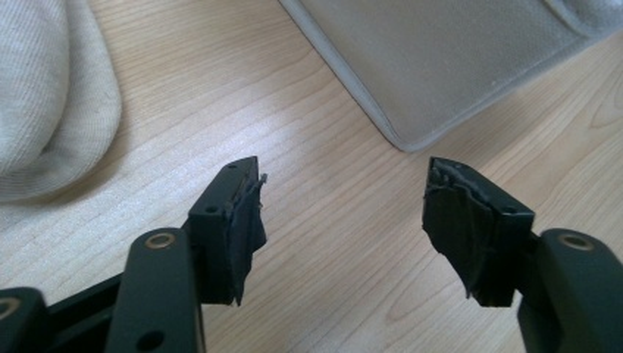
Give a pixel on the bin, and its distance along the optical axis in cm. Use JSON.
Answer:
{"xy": [456, 59], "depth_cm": 10.9}

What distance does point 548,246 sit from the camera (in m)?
0.066

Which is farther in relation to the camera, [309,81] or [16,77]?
[309,81]

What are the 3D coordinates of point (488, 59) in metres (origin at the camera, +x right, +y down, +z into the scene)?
(0.056, -0.037, 0.100)

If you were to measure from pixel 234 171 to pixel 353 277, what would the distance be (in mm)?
81

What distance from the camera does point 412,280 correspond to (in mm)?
152

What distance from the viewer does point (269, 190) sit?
5.72 inches

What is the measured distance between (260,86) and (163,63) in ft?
0.148

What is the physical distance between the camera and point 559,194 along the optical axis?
18.8 centimetres

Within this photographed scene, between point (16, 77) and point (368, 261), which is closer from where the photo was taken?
point (16, 77)

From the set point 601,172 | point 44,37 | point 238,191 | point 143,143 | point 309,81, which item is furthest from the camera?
point 601,172

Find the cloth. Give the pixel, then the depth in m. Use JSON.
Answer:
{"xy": [44, 94], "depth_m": 0.103}

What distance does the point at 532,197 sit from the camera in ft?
0.600

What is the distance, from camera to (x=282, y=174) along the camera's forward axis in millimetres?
149

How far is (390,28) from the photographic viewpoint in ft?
0.406

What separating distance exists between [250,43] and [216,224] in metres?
0.119

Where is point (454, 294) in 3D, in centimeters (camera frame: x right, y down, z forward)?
(7.0, 5.8, 15.5)

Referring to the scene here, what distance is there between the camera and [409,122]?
0.483ft

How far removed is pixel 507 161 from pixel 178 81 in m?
0.183
